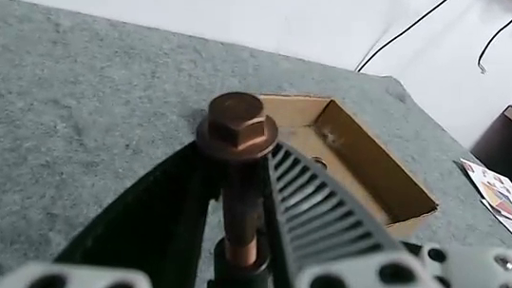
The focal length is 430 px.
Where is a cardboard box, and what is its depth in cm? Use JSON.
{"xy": [315, 124], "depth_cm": 46.9}
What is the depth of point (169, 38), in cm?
47.4
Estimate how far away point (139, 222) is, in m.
0.094
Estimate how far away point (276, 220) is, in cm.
9.3
